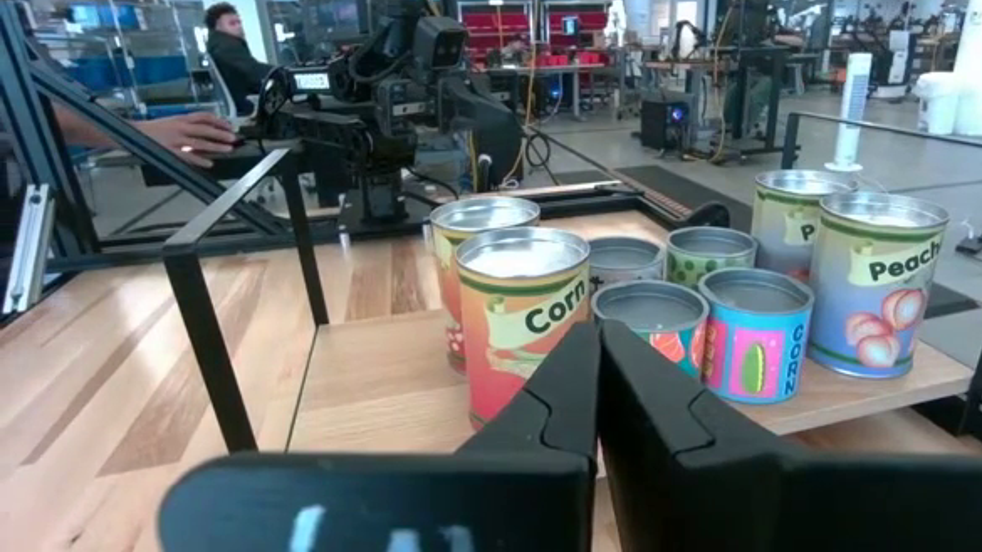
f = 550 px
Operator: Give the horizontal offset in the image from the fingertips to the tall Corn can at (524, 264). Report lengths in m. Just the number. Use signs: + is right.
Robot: -0.020
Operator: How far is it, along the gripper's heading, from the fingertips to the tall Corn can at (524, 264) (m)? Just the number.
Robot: 0.154
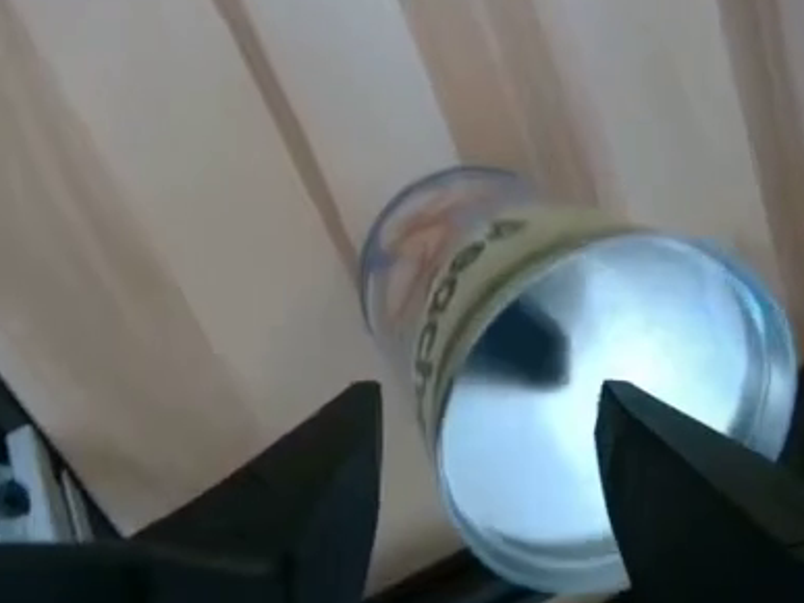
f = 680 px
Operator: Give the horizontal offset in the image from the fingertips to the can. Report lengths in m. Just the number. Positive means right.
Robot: +0.012
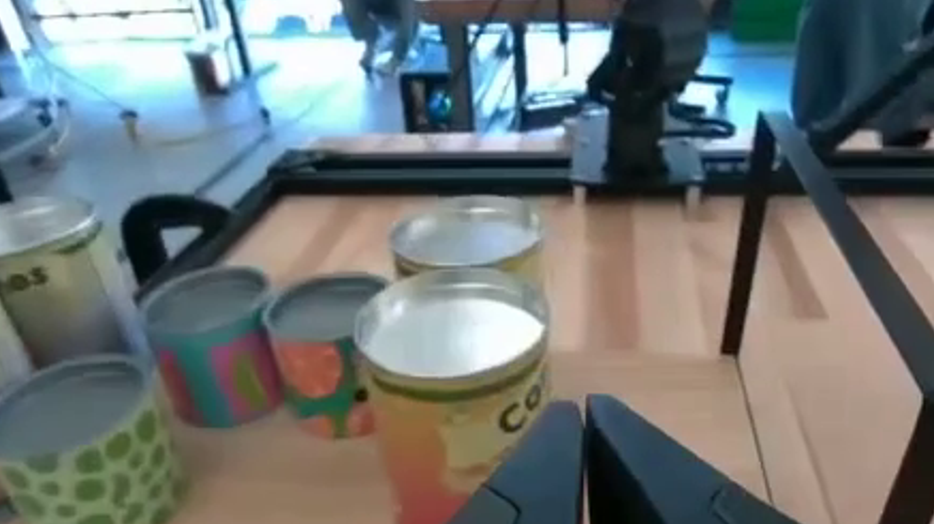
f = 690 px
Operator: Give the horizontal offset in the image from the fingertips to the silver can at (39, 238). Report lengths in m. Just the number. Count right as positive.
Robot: -0.228
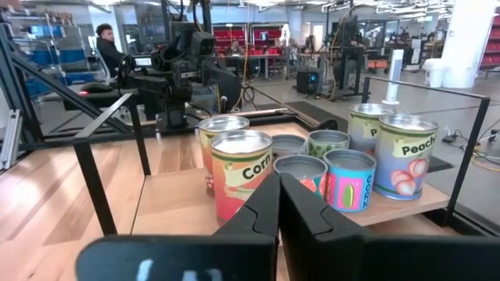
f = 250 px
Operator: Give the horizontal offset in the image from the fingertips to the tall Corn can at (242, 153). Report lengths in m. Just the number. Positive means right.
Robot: -0.021
